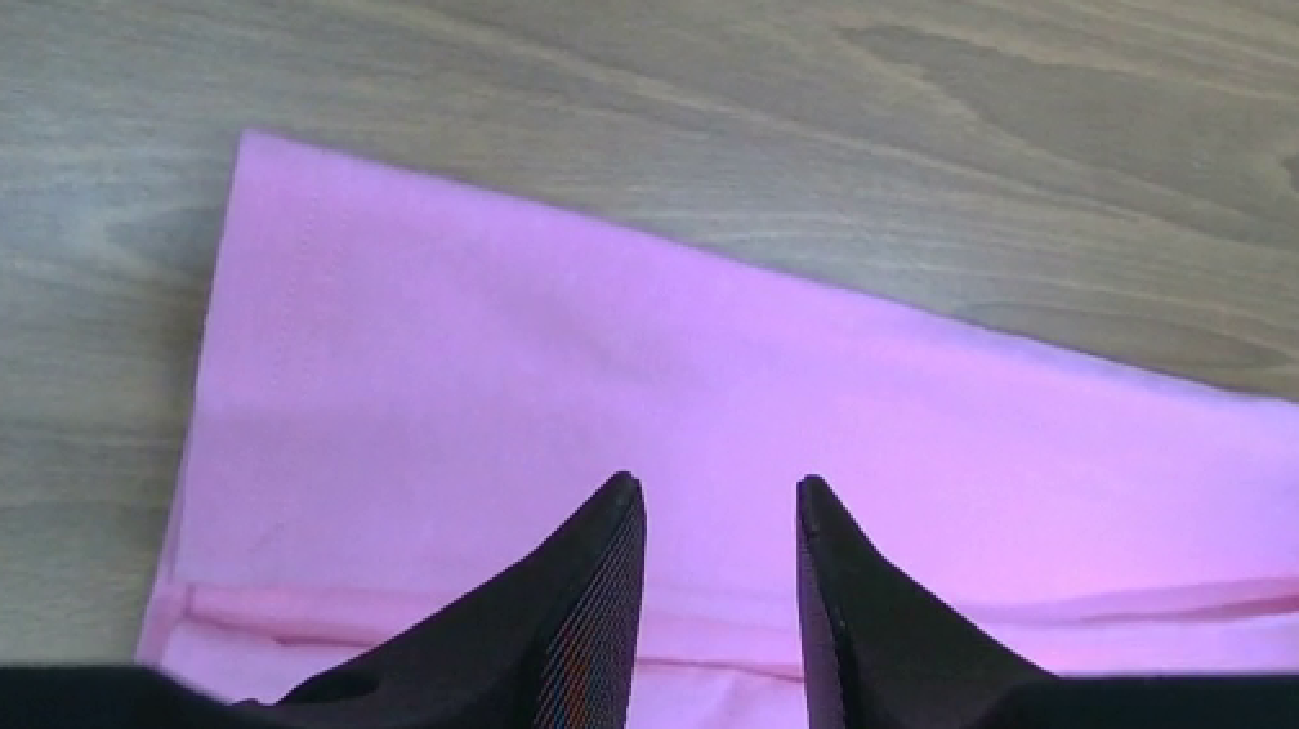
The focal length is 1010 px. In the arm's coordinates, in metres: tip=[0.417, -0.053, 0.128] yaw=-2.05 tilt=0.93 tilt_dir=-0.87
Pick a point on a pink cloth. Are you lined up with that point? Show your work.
Pink cloth: at (436, 356)
Where the gripper would land if lowered vertically: (529, 428)
Offset right in the image: about -0.022 m
Offset up in the image: about 0.018 m
Image right, in the arm's axes = (cos(yaw), sin(yaw)) = (cos(-2.05), sin(-2.05)) = (-0.461, -0.887)
Image up, in the arm's axes = (-sin(yaw), cos(yaw)) = (0.887, -0.461)
Move = offset right * image right + offset up * image up = -0.022 * (-0.461, -0.887) + 0.018 * (0.887, -0.461) = (0.026, 0.011) m
Target = tip + move = (0.417, -0.053) + (0.026, 0.011) = (0.443, -0.042) m
Distance to move = sqrt(0.026^2 + 0.011^2) = 0.028 m
Lined up (within 0.02 m)? 0.028 >= 0.02, so no
